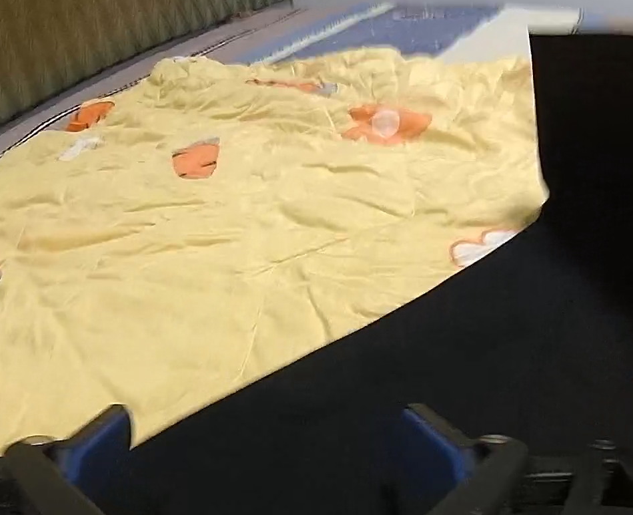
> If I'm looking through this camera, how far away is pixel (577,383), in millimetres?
~193 mm
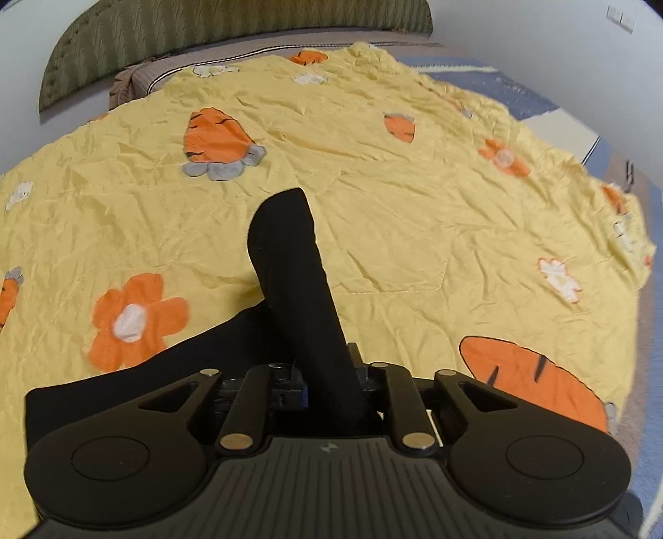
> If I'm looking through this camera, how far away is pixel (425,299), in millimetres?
~248 mm
